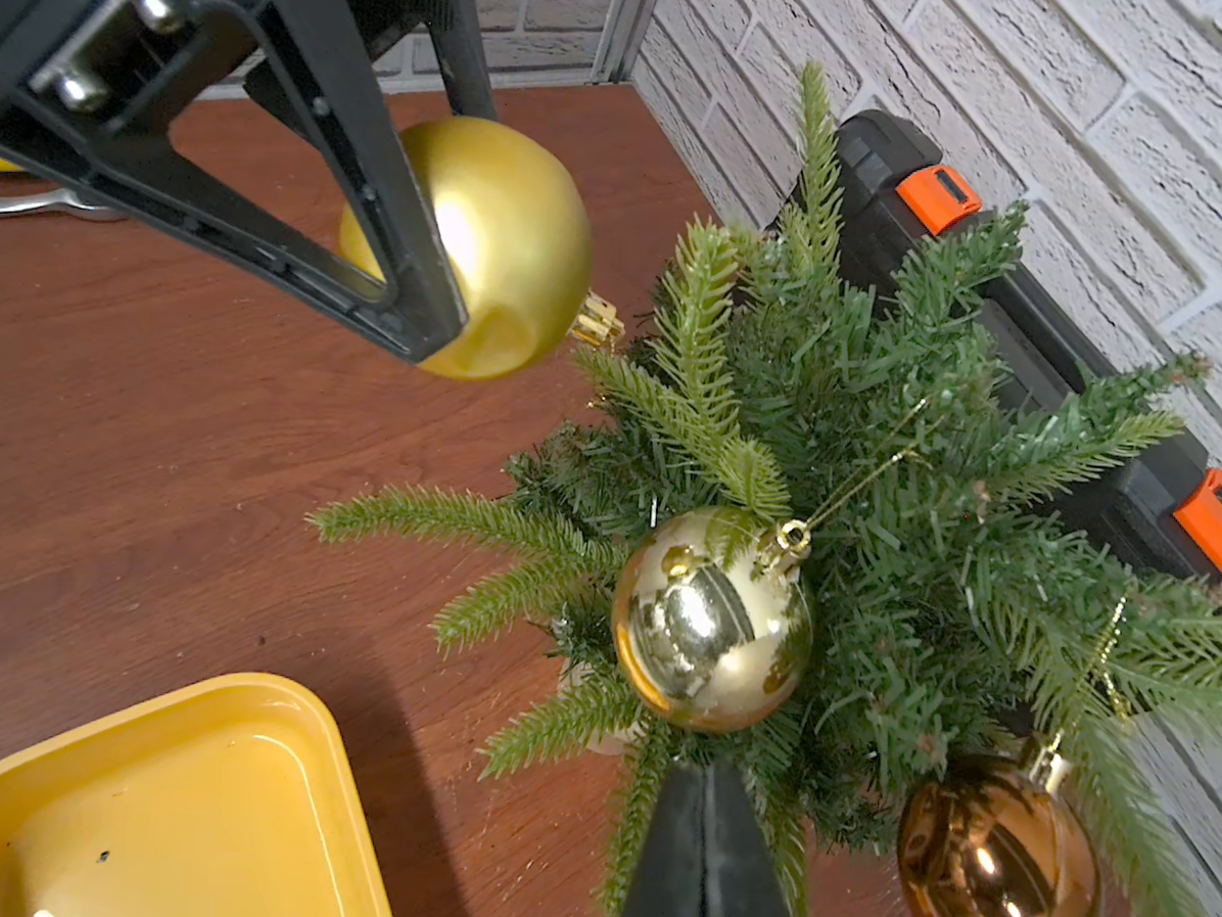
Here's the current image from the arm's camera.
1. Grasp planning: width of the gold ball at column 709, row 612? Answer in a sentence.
The gold ball at column 709, row 612 is approximately 2.1 in in width.
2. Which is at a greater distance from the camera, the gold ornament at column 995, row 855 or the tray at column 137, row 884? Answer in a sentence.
As for the gold ornament at column 995, row 855 and the tray at column 137, row 884, the farther away is the tray.
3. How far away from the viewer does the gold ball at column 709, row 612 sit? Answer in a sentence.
Relative to the camera, the gold ball at column 709, row 612 sits at a depth of 7.2 in.
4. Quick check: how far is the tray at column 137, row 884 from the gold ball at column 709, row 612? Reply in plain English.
Straight-line distance, the tray at column 137, row 884 to the gold ball at column 709, row 612: 14.2 in.
